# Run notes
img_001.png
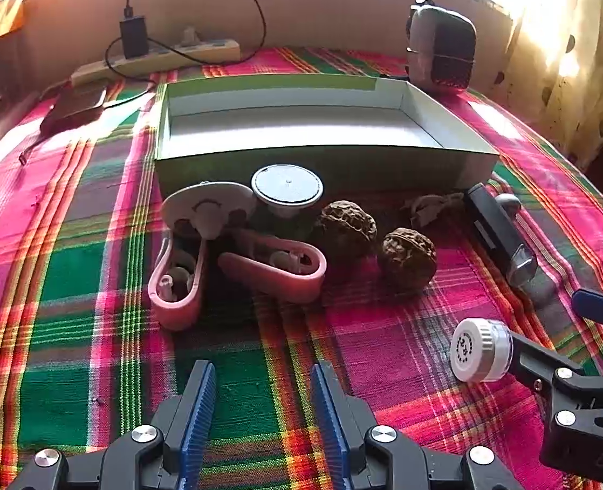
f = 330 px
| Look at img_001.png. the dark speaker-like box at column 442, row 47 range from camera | 14.5 in |
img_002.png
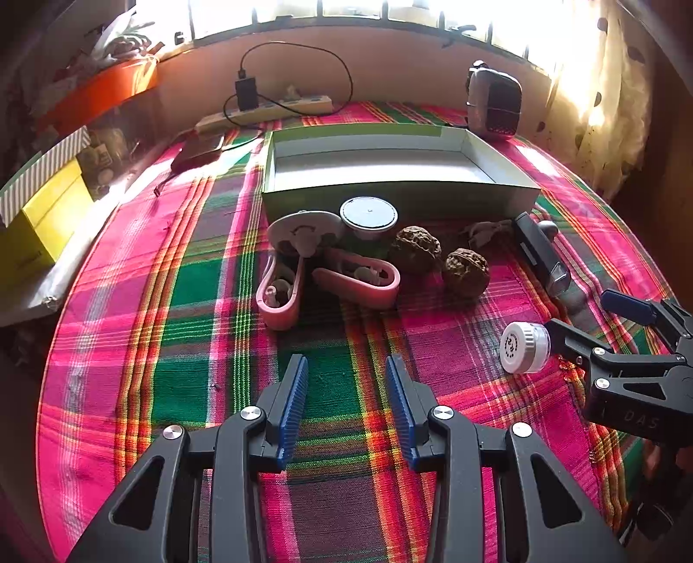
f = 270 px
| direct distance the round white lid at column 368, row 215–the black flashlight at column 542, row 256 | 5.1 in |
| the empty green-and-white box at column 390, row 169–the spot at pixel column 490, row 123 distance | 10.4 in |
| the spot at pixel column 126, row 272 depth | 6.6 in |
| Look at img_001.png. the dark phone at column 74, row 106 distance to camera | 11.2 in |
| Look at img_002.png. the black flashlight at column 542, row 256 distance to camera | 6.0 in |
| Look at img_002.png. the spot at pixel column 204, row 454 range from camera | 2.4 in |
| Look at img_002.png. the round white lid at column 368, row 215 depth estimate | 5.9 in |
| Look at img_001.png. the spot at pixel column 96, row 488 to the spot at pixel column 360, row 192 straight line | 8.0 in |
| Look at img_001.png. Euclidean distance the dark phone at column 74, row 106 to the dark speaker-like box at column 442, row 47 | 18.2 in |
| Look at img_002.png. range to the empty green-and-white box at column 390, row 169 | 9.8 in |
